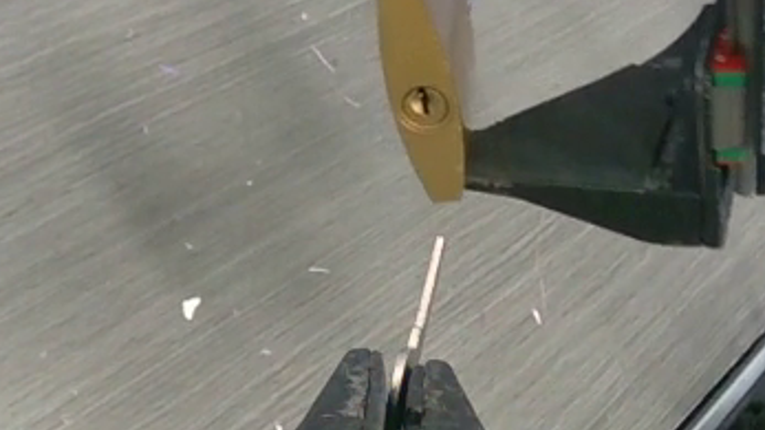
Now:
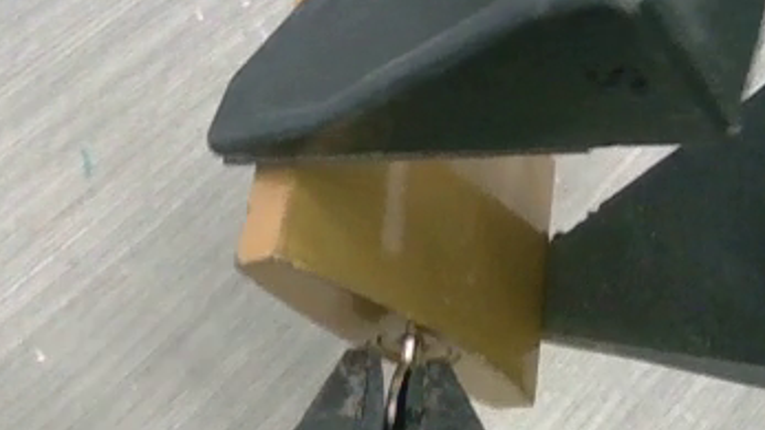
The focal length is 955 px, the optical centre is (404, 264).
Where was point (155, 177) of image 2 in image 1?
[31, 22]
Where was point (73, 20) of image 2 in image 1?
out of view
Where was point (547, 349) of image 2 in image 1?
[340, 269]
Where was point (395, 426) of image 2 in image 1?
on the gripper
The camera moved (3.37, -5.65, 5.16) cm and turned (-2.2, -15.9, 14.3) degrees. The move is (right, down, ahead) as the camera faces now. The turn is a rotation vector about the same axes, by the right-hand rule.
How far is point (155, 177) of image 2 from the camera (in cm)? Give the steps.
Same point in image 1: (31, 22)
Lens distortion: small
Corrected for the turn = (31, 22) rotated by (2.2, 15.9, -14.3) degrees = (261, 64)
Shift in y = 64 − 177 = -113 px
Pixels from centre = 64 − 264 = -200 px
Depth = (focal length × move down − pixels from centre × move ahead) ÷ shift = (955 × (-5.65) − (-200) × 5.16) ÷ (-113) = (-5395.75 − (-1032)) ÷ (-113) = -4363.75 ÷ (-113) = 38.6 cm
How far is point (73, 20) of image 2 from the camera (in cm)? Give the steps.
Same point in image 1: out of view, so can't triangulate
Depth ≈ 40.1 cm
